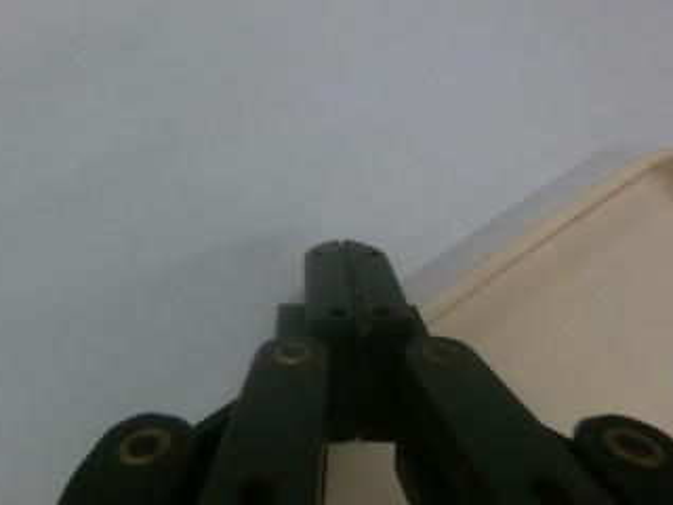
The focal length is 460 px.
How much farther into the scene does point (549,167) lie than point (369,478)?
by 5.2 centimeters
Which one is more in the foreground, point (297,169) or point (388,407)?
Closer: point (388,407)
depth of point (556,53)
The camera is 15.9 centimeters from point (556,53).
